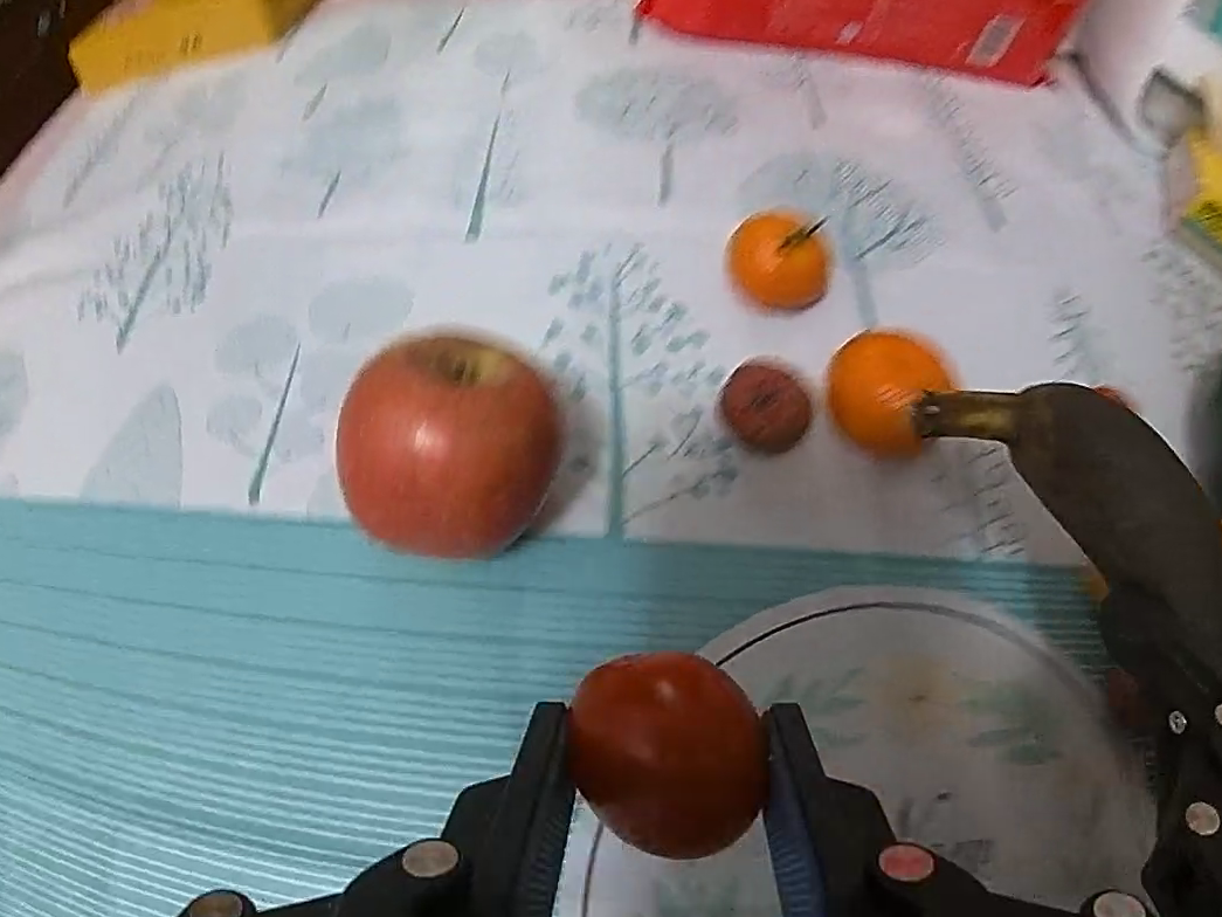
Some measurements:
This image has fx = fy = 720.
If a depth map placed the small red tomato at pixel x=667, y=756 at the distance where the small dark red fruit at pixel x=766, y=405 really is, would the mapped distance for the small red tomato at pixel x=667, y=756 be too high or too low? Too high
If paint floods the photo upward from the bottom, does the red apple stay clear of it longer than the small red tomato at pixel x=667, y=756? Yes
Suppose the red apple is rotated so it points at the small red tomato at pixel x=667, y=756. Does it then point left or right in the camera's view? Right
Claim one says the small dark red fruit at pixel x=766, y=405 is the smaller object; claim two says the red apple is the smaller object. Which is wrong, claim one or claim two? Claim two
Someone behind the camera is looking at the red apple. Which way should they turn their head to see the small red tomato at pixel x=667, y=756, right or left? Right
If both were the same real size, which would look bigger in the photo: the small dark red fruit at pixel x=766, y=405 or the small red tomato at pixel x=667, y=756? The small red tomato
